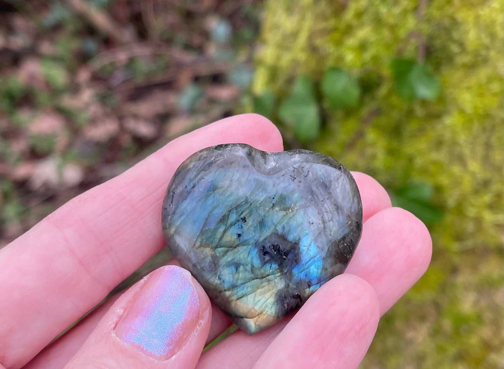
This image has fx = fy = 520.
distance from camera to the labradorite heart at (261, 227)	92 millimetres
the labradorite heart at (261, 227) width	35 millimetres
